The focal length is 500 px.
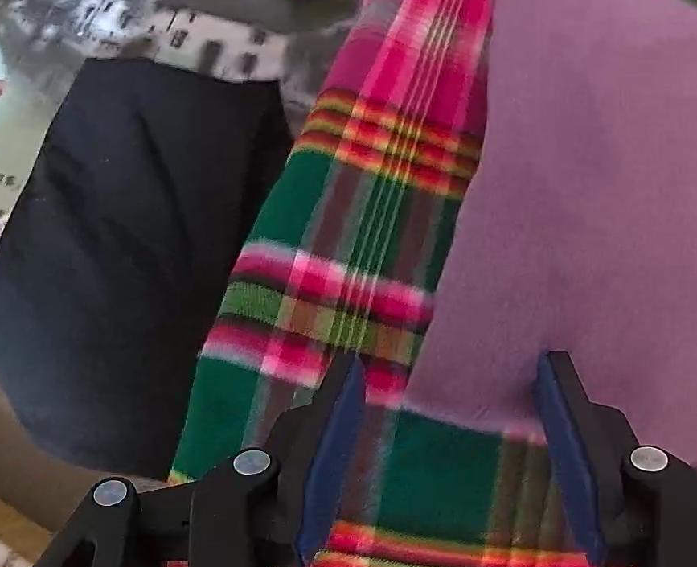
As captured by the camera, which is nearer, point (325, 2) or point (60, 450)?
point (60, 450)

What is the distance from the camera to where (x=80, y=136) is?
0.251 m

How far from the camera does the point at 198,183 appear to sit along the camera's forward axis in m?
0.261

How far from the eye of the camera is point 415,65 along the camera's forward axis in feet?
0.620

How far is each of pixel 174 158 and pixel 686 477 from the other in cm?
26.8

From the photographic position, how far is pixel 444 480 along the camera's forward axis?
0.468ft

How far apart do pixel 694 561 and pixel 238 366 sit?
12.6 cm

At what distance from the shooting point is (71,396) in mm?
233

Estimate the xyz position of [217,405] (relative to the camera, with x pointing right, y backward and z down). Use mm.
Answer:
(-40, -141, 36)

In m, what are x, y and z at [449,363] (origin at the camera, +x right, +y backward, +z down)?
(0.026, -0.129, 0.022)

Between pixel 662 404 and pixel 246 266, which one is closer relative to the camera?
pixel 662 404

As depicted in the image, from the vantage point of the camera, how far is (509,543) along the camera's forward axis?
0.453 feet

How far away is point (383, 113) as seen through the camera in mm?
180

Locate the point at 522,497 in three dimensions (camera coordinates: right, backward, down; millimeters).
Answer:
(53, -143, 71)

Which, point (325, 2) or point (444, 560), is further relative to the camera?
point (325, 2)

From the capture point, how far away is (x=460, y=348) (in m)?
0.129

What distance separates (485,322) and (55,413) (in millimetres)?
237

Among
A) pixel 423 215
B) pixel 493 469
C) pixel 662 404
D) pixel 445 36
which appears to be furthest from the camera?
pixel 445 36

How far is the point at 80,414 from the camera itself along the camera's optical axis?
23.4 cm

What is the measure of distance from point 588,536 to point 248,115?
0.267m

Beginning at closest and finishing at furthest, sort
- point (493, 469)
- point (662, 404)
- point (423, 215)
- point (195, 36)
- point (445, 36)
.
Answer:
point (662, 404) < point (493, 469) < point (423, 215) < point (445, 36) < point (195, 36)

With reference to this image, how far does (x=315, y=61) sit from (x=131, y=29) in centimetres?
15.2

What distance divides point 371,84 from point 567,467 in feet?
0.504
